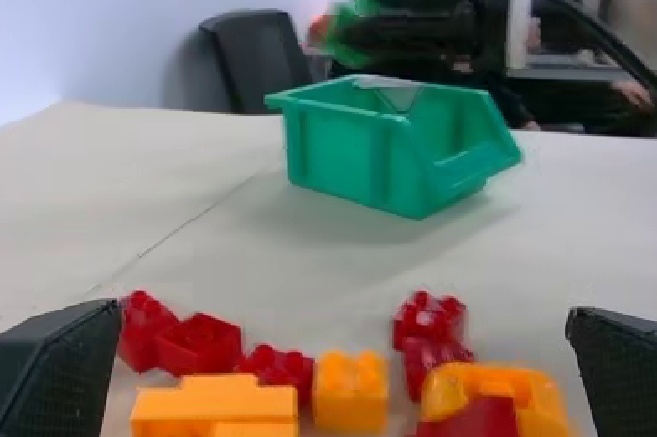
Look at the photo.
**Question:** From this photo, how wide is the yellow brick at pixel <351, 395>, in mm? Roughly is fine.
**Answer:** around 31 millimeters

**Question:** Could you work out the distance between the yellow brick at pixel <351, 395> and the block at pixel <171, 421>, in mm? Roughly is fine.
**Answer:** around 76 millimeters

**Question:** Estimate the distance between the camera and the block at pixel <171, 421>. Report lengths in mm. Roughly is fine.
**Answer:** around 247 millimeters

